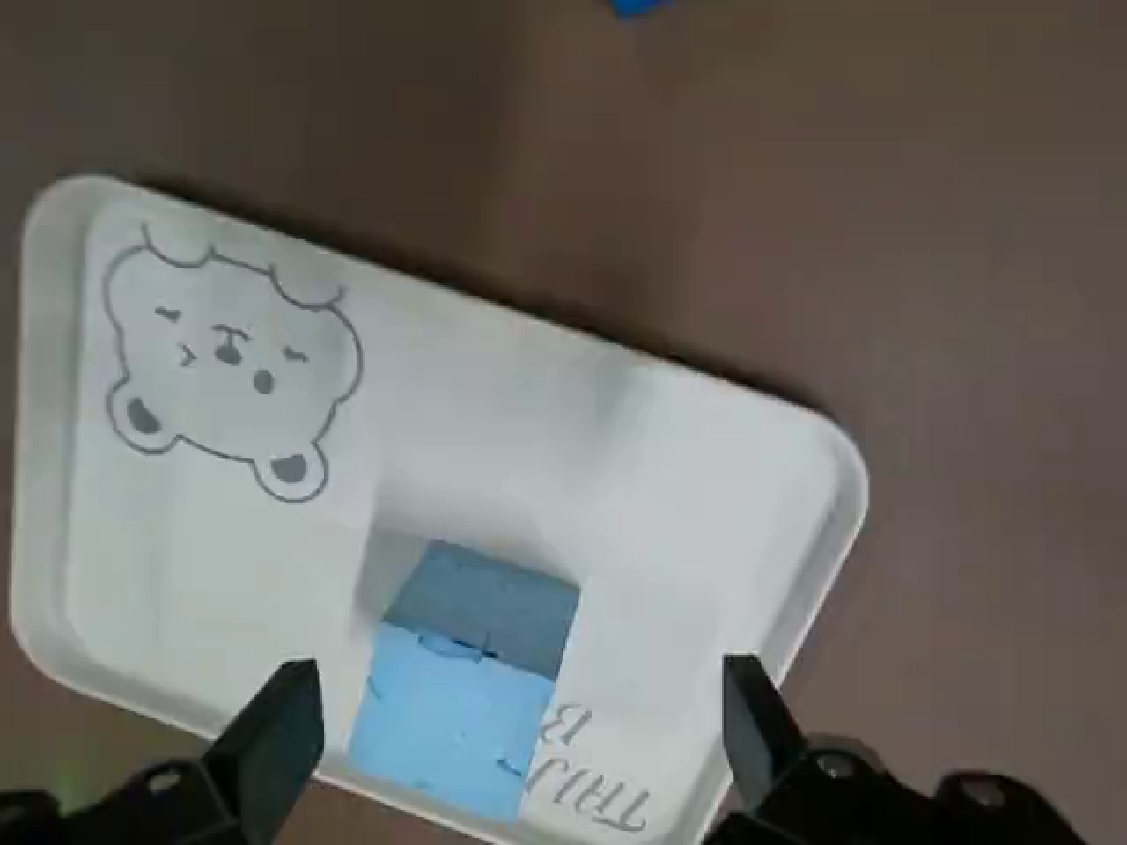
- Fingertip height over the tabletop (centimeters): 11
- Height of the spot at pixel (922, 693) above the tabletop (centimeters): 0
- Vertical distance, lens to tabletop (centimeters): 24
